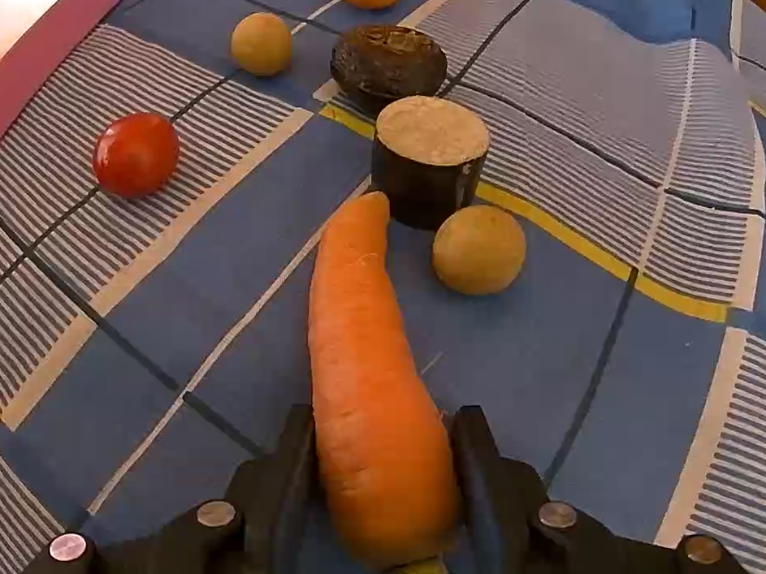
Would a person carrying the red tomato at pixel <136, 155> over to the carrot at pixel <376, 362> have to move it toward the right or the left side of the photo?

right

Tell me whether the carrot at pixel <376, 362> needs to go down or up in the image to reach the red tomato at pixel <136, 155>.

up

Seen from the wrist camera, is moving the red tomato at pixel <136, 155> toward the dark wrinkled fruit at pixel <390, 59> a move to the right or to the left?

right

